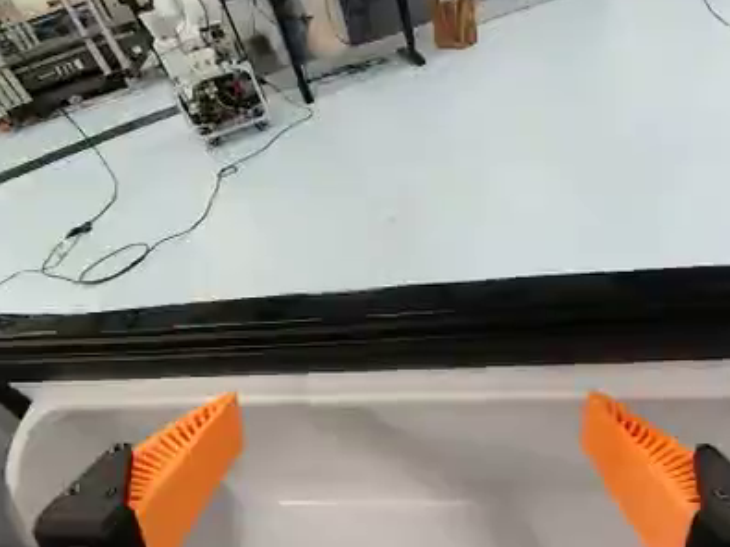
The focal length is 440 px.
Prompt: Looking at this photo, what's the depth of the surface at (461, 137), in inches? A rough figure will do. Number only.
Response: 91

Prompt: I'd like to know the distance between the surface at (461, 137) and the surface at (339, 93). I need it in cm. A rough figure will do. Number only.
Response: 141

